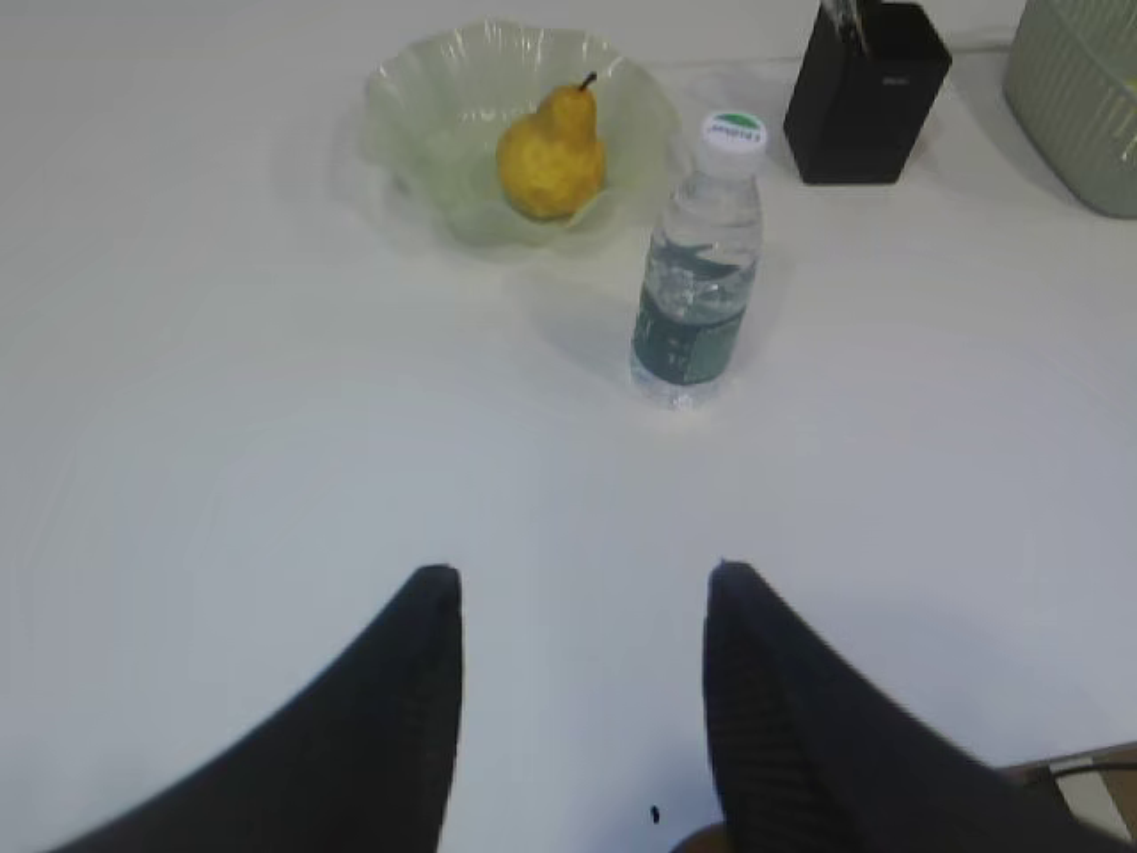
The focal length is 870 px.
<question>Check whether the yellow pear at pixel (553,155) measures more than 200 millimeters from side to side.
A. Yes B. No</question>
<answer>B</answer>
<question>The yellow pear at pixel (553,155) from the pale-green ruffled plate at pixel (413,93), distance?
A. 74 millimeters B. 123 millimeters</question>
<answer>B</answer>
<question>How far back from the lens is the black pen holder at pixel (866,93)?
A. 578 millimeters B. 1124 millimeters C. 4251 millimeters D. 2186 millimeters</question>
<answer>A</answer>
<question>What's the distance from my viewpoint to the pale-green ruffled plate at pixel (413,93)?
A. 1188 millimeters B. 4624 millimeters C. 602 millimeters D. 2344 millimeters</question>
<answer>C</answer>
